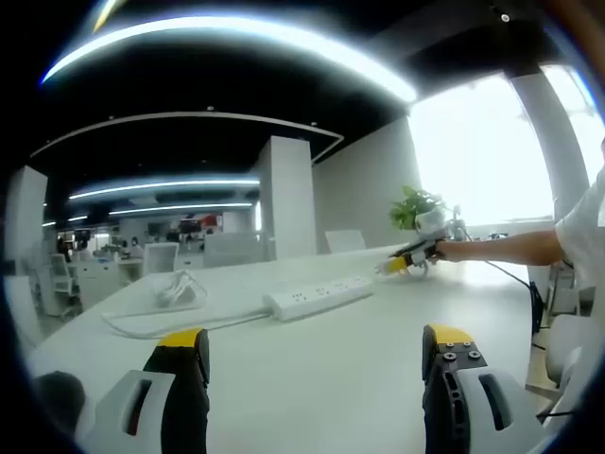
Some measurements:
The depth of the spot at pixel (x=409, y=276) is 488 millimetres.
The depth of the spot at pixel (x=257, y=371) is 159 millimetres.
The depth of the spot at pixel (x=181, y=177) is 3642 millimetres.
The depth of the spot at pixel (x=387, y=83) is 1693 millimetres.
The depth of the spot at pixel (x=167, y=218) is 3949 millimetres.
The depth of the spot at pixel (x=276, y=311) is 294 millimetres.
